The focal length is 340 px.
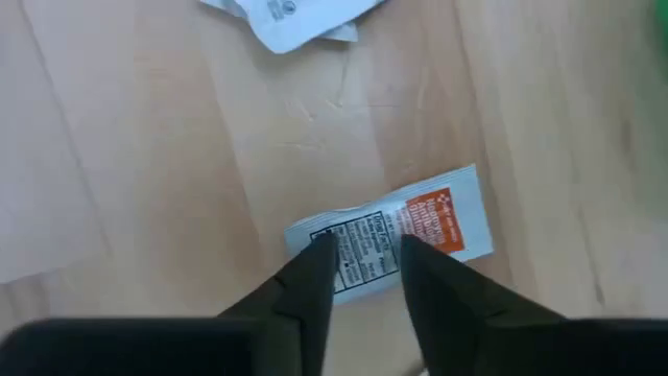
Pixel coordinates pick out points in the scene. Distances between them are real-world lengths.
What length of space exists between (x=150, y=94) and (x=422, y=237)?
3.21 inches

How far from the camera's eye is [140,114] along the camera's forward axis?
0.276ft

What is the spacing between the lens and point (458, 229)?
0.10m

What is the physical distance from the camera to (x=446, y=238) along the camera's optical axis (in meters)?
0.10

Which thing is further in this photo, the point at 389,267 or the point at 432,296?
the point at 389,267

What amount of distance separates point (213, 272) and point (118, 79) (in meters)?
0.05

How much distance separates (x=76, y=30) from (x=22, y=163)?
0.04m

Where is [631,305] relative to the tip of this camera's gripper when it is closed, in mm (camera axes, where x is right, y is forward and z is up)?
(87, 2, -20)

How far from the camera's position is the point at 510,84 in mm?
94

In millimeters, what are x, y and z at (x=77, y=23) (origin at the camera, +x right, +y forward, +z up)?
(-60, 79, 38)

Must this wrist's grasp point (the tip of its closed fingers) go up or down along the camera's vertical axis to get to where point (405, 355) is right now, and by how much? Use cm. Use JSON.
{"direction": "down", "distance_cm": 3.3}

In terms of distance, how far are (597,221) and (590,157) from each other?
0.02 meters

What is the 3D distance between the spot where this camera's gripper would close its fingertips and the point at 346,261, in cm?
1.4

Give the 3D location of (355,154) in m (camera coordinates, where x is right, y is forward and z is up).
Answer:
(0.006, 0.092, 0.009)

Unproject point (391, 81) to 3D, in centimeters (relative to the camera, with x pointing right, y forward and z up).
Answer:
(1.5, 9.0, 2.8)

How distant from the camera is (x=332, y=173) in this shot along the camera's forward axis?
92mm

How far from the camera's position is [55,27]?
7.9 centimetres

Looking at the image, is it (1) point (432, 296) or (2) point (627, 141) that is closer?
(1) point (432, 296)

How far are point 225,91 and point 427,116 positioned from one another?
5.4 cm

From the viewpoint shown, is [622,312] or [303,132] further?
[622,312]

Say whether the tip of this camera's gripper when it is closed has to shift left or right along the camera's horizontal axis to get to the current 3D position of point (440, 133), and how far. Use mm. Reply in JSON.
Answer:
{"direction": "right", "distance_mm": 19}

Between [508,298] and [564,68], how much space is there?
0.07m

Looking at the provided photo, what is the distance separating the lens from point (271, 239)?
0.09 m

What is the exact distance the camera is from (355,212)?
0.10 m

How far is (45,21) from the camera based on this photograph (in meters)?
0.08
